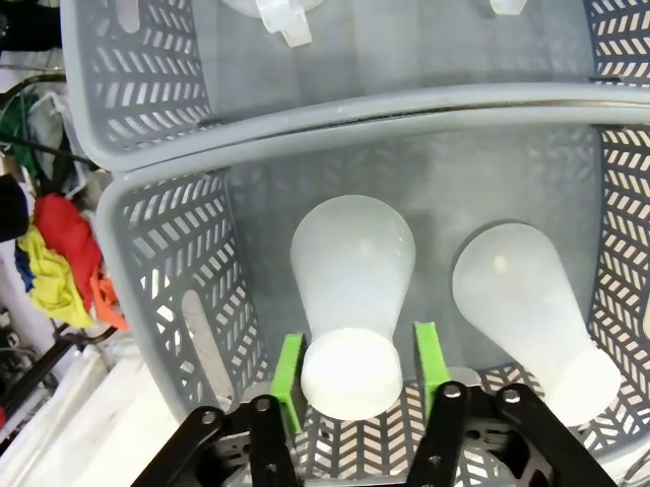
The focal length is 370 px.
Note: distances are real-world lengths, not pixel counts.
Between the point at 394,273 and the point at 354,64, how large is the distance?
13.3cm

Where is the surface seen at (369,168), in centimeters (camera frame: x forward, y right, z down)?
(23.6, 2.7, -5.2)

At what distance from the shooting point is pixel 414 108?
108mm

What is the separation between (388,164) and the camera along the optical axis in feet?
0.769

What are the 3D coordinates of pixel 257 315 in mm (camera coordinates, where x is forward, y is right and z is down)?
(282, -55, 52)

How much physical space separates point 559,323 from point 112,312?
1342mm

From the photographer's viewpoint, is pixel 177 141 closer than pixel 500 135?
Yes

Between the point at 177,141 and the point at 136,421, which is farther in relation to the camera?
the point at 136,421

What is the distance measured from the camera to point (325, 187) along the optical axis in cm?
24.3

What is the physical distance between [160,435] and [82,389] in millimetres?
439

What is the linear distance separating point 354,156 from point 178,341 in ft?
0.507

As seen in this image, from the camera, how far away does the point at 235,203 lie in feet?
0.826

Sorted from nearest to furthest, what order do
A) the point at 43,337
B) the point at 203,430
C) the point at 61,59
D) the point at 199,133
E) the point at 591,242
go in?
the point at 203,430
the point at 199,133
the point at 591,242
the point at 61,59
the point at 43,337

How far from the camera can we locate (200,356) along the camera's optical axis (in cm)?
19.3

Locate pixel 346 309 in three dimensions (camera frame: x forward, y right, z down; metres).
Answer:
(0.143, 0.007, 0.024)

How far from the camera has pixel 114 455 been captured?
0.934 m

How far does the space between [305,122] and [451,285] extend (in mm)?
192

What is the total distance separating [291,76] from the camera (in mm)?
216

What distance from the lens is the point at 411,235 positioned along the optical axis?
9.59 inches

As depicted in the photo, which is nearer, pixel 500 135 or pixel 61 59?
pixel 500 135

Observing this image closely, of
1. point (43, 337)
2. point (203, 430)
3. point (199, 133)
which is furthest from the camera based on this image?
point (43, 337)

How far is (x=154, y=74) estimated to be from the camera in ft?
0.542

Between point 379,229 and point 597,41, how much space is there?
0.705 feet
